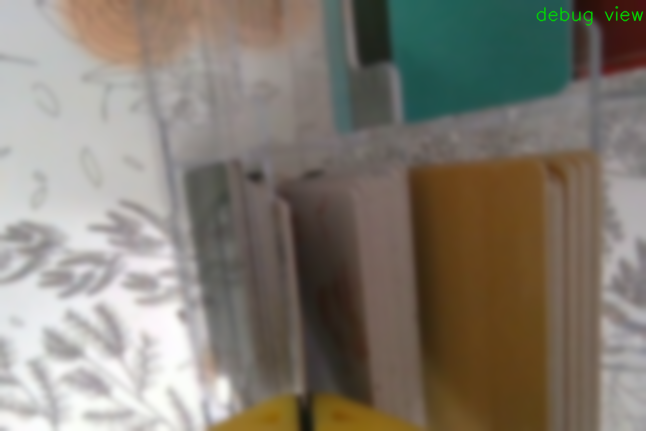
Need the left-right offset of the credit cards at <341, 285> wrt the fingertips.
Right: 0.008 metres

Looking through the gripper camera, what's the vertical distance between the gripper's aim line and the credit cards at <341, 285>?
Up: 0.026 metres

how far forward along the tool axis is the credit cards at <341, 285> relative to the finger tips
About 0.011 metres

